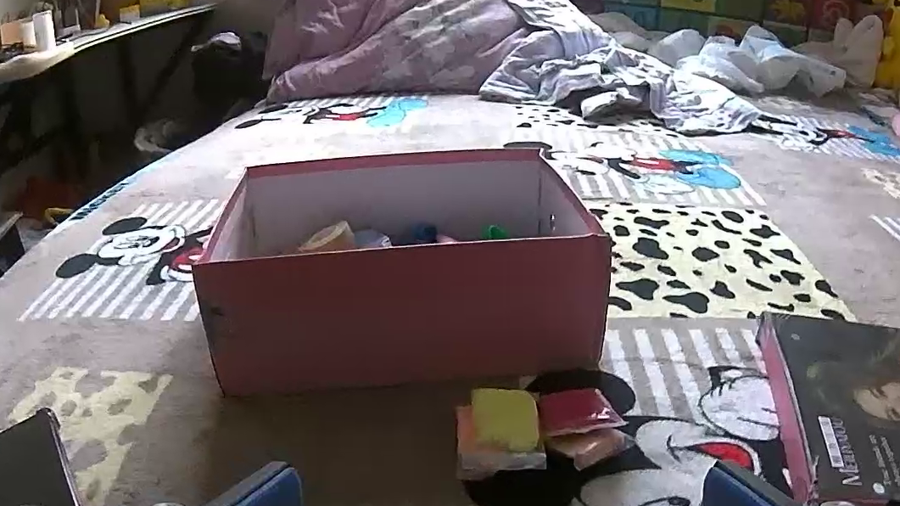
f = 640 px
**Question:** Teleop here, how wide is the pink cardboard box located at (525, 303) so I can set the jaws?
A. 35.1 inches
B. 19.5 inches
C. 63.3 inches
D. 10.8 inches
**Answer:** D. 10.8 inches

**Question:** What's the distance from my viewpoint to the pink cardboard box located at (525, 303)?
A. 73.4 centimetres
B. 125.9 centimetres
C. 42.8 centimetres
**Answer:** C. 42.8 centimetres

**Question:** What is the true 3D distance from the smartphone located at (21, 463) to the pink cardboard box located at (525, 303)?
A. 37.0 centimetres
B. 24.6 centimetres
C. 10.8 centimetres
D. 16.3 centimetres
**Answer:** A. 37.0 centimetres

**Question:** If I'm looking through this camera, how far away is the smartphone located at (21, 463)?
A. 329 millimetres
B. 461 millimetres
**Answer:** A. 329 millimetres

